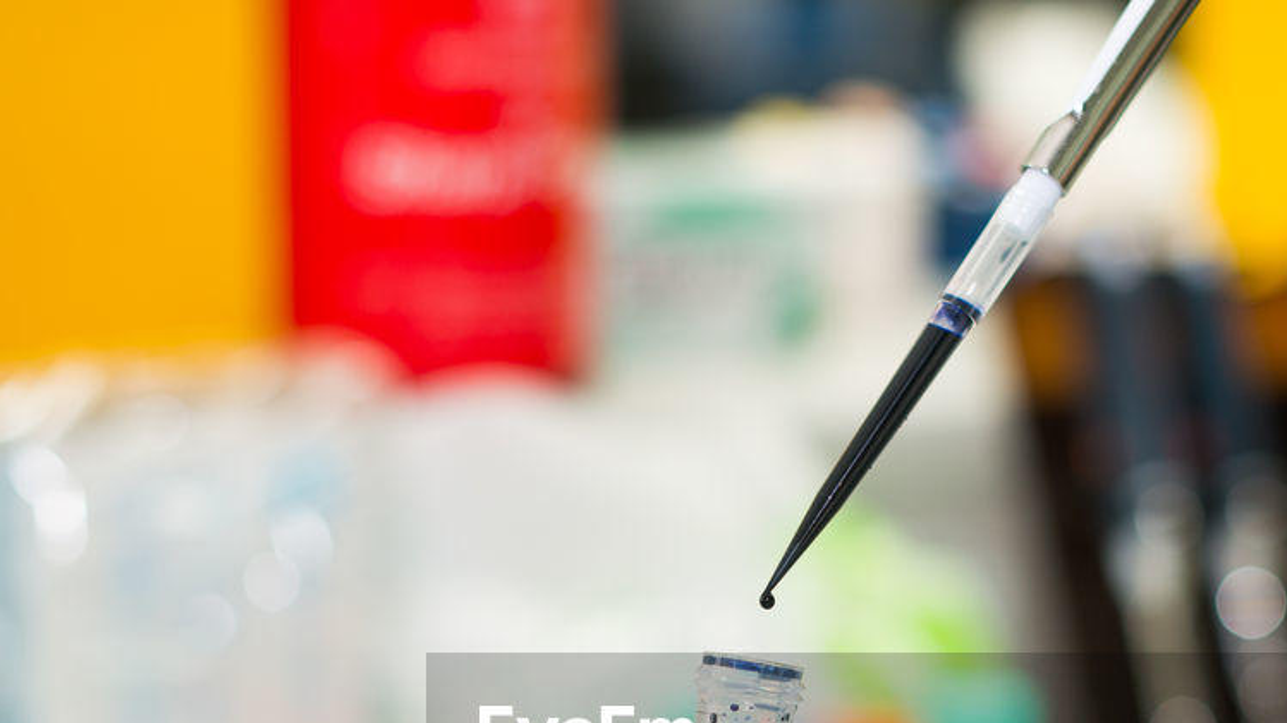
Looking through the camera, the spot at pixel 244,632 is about 0.857 meters away.
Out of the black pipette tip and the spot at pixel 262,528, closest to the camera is the black pipette tip.
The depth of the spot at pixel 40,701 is 0.820 meters.
